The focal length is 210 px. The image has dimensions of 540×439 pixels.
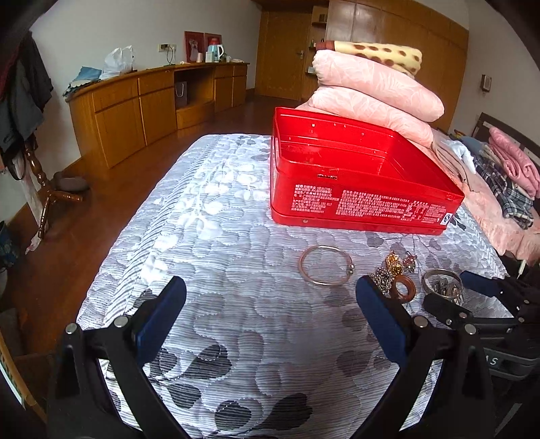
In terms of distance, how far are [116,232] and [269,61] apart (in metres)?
3.91

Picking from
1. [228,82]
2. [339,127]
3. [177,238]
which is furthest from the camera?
[228,82]

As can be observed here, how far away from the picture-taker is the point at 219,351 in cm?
11.5

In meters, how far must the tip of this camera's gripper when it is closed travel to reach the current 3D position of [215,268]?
0.06

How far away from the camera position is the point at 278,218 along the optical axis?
20.4cm

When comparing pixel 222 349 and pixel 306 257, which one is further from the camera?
pixel 306 257

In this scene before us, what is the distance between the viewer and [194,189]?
237 millimetres

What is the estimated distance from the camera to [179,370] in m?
0.10

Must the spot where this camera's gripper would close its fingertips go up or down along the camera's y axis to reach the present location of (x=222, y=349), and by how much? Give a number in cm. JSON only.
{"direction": "down", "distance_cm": 4.9}

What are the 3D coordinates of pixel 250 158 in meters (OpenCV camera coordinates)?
(-0.032, -0.097, 0.308)

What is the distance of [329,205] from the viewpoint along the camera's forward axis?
7.41 inches

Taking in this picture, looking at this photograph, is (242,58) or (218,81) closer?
(218,81)

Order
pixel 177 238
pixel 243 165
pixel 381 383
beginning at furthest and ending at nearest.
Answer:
1. pixel 243 165
2. pixel 177 238
3. pixel 381 383

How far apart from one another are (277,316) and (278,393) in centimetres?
5.7

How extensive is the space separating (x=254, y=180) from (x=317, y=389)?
0.23m

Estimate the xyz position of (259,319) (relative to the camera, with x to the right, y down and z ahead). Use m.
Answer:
(-0.009, 0.068, 0.134)

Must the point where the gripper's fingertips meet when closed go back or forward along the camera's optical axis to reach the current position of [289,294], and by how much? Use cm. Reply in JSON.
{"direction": "forward", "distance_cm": 2.0}

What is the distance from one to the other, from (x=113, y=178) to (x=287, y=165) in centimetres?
147.4

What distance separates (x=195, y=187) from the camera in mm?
240

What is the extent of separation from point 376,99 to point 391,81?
0.12 metres

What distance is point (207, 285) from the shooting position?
0.487ft

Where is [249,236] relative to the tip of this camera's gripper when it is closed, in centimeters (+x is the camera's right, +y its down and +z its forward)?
(-2.0, -2.1, 6.3)

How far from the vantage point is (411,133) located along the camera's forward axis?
0.75 metres

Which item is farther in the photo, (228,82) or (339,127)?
(228,82)

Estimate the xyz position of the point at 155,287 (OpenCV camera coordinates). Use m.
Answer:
(-0.092, 0.052, 0.140)

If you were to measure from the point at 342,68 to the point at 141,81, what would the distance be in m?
1.31

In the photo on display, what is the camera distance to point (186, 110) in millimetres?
1549
